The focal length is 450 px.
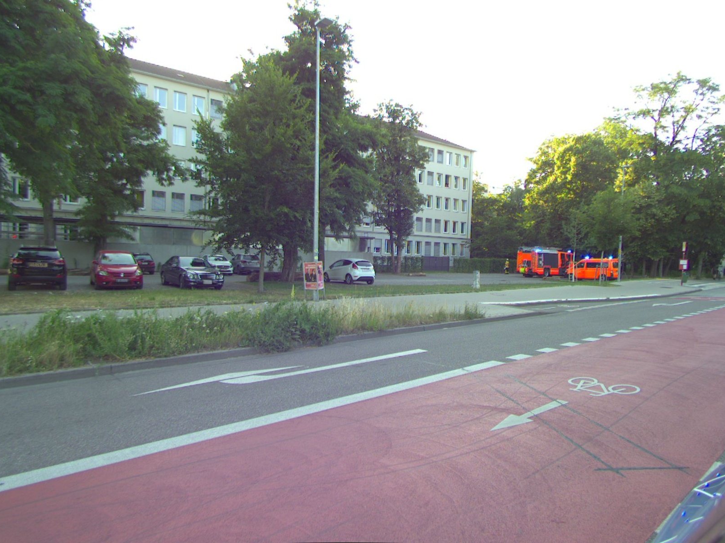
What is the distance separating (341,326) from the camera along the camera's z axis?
30.6 feet

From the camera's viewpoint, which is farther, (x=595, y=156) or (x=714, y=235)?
(x=595, y=156)

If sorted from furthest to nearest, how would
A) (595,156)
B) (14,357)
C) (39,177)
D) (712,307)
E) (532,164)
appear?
(532,164), (595,156), (712,307), (39,177), (14,357)

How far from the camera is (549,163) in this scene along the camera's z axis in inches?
2707

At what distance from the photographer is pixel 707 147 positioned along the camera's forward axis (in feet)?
172

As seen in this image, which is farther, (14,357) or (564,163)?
(564,163)

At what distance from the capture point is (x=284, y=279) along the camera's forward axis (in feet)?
82.7

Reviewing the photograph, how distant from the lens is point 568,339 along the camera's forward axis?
30.8ft

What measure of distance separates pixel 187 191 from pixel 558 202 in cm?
4747

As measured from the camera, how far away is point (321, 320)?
8.97 meters

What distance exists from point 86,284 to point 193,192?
87.7 ft

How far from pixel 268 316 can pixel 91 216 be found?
25.8 m

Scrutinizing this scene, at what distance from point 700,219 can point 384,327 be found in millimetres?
52900

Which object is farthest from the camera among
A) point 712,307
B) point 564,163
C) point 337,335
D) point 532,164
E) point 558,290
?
point 532,164

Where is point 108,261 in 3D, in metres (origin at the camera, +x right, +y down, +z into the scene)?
(-11.25, -0.43, 19.53)

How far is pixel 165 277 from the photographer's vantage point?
21.2 m

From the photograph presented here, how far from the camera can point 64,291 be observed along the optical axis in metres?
15.8

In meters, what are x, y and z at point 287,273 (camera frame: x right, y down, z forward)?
(-4.25, 0.08, 25.23)

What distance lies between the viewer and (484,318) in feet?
41.0

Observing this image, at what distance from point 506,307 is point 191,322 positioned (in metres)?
10.4

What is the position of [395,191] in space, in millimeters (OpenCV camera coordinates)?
(3095, -7297, 42773)

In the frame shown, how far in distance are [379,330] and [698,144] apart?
2173 inches
